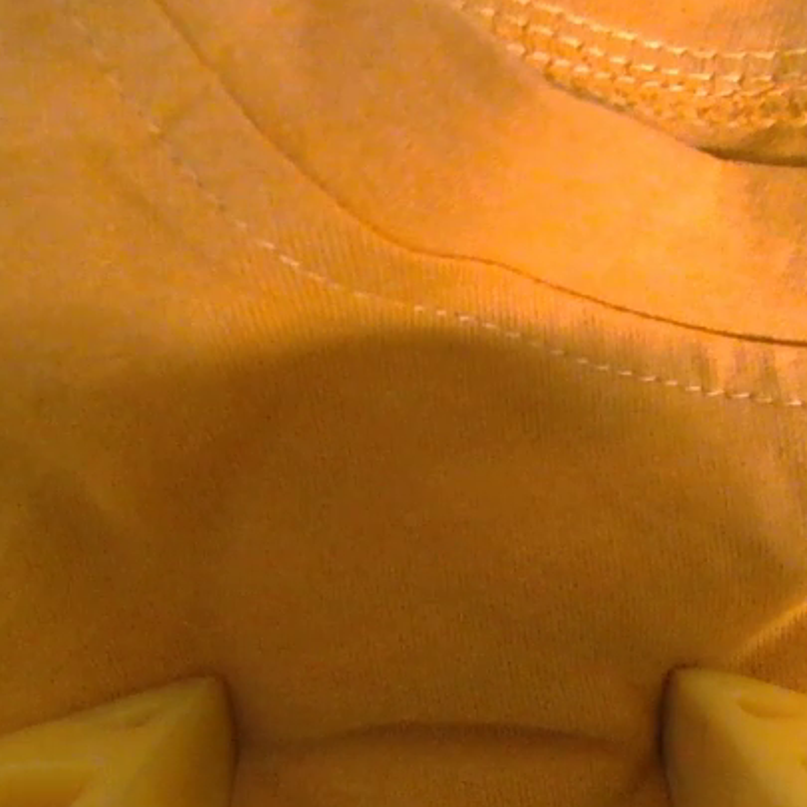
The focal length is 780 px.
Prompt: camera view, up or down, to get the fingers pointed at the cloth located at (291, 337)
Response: Up

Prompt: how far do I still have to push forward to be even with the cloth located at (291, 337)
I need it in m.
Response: 0.011 metres

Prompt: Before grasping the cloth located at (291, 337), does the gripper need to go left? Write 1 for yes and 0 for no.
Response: 1

